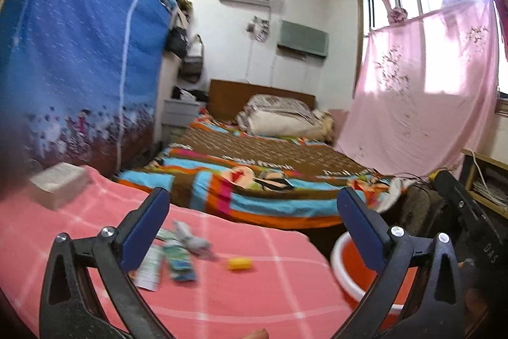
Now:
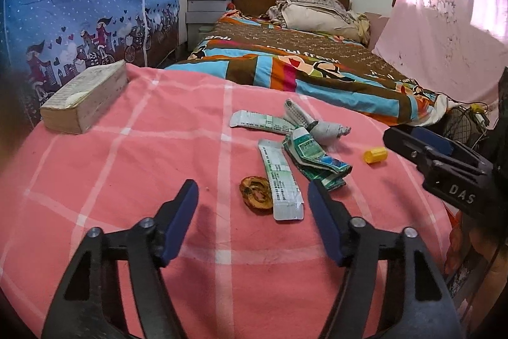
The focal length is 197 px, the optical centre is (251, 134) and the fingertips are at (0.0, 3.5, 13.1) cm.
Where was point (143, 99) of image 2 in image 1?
[93, 201]
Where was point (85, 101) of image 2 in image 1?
[57, 191]
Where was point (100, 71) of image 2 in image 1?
[70, 170]
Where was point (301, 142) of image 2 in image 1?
[170, 249]
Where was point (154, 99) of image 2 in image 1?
[99, 202]
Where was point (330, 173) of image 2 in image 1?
[175, 270]
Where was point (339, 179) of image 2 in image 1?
[187, 275]
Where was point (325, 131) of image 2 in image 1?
[194, 245]
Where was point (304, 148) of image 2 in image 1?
[170, 253]
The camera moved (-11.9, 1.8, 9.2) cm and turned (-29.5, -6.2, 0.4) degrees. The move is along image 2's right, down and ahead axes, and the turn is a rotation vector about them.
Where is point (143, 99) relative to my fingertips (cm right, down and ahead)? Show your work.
Match in image 1: (93, 201)
Lens distortion: too large to triangulate
Depth by eye ≈ 20.7 cm
Right of the camera ≈ -12.8 cm
Down from the camera ≈ -4.1 cm
Offset = (right, down, depth) - fingertips = (-12.8, -4.1, 20.7) - (0.0, 3.5, 13.1) = (-12.8, -7.6, 7.6) cm
Would the fingertips close on that exact spot? no
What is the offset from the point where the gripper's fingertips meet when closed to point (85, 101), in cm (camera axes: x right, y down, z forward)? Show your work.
Match in image 1: (57, 191)
Lens distortion: too large to triangulate
Depth by eye ≈ 15.6 cm
Right of the camera ≈ -18.3 cm
Down from the camera ≈ -3.7 cm
Offset = (right, down, depth) - fingertips = (-18.3, -3.7, 15.6) - (0.0, 3.5, 13.1) = (-18.3, -7.2, 2.5) cm
Would the fingertips close on that exact spot? no
